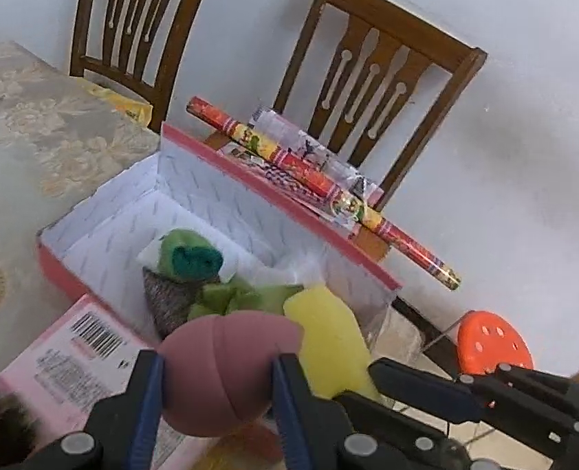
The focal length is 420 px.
Q: dist the spot at pixel column 296, row 257 to the spot at pixel column 12, row 164 in cm?
A: 34.1 cm
Q: dist the spot at pixel column 428, row 297 to the spot at pixel column 225, row 3 in cm?
A: 108.6 cm
Q: dist the spot at pixel column 328, row 119 to the spot at pixel column 421, row 181 in cm?
A: 31.1 cm
Q: What's the camera depth reading for the spot at pixel column 12, row 164 in cm?
A: 40.8 cm
Q: the camera and the spot at pixel column 328, row 119 less than 200 cm apart? True or false?
A: true
